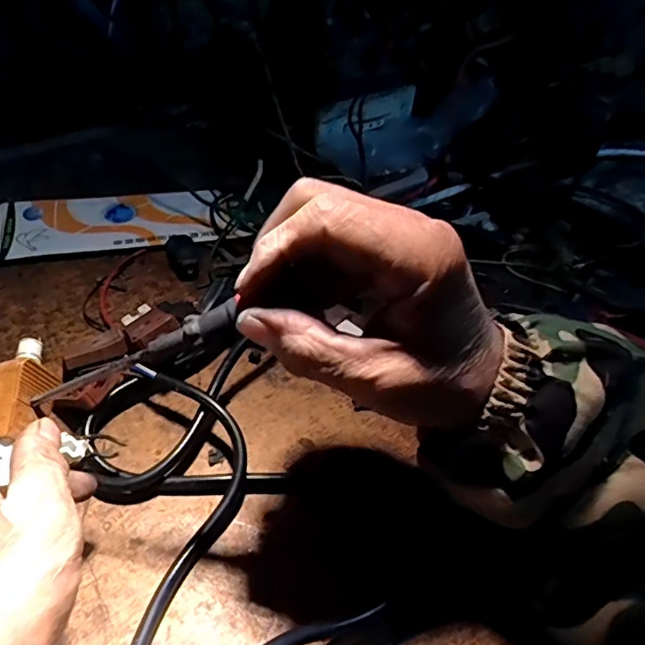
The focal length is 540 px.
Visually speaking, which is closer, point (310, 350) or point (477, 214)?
point (310, 350)

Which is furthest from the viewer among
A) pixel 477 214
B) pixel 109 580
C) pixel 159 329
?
pixel 477 214

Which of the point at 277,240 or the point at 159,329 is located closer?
the point at 277,240

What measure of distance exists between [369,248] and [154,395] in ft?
0.70

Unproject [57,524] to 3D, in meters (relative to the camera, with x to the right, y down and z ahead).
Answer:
(-0.099, 0.075, 0.194)

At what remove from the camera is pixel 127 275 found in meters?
0.43

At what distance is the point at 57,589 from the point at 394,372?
0.471ft

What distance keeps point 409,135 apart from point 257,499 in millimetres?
394

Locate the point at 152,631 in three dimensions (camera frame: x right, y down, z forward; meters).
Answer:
(-0.080, 0.145, 0.249)

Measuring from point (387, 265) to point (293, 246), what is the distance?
0.115ft

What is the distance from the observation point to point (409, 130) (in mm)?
553

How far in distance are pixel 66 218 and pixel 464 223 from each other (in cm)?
36.4

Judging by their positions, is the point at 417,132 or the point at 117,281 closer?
the point at 117,281

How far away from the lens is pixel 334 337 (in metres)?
0.21

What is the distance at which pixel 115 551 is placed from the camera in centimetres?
27.8

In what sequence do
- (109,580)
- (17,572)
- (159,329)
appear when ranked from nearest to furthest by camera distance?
(17,572)
(109,580)
(159,329)

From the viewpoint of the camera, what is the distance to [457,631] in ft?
0.90

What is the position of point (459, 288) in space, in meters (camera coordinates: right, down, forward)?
(0.051, -0.013, 0.210)

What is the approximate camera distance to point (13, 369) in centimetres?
24.1

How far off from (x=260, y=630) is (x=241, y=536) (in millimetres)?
47

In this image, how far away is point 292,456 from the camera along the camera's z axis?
0.34m

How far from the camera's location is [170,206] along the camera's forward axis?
498mm

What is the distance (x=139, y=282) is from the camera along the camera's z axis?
1.405 feet
